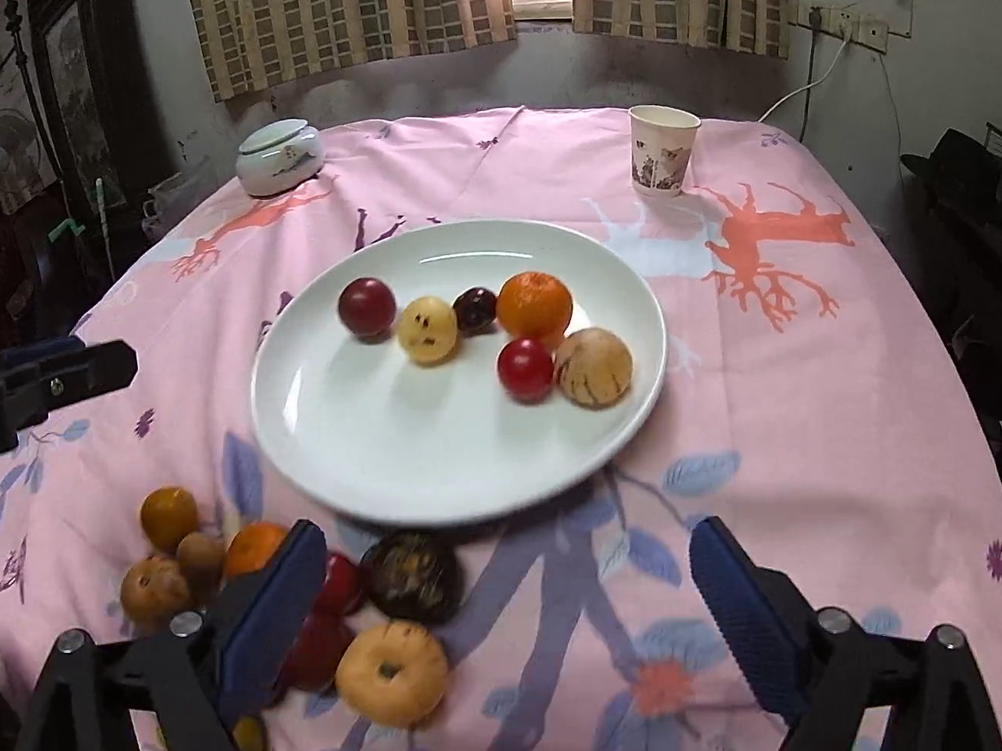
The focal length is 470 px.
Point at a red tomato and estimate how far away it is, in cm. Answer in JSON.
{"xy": [523, 365], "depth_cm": 25.6}
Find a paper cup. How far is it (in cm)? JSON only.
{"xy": [664, 133], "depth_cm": 37.3}
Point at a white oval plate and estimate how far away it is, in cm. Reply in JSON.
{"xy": [392, 441], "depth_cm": 25.9}
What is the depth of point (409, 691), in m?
0.152
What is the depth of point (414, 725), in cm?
16.2
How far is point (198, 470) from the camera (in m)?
0.261
